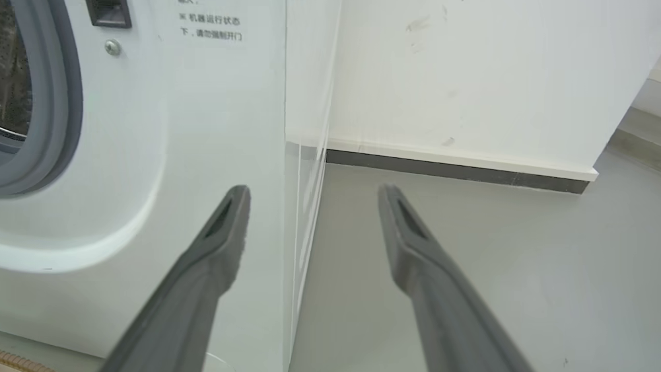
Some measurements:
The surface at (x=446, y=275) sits 78 mm from the camera.
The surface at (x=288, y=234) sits 240 mm from the camera.
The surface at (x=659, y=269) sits 688 mm from the camera.
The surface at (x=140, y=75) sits 179 mm from the camera.
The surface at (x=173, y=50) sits 150 mm from the camera.
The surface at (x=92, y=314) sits 341 mm from the camera.
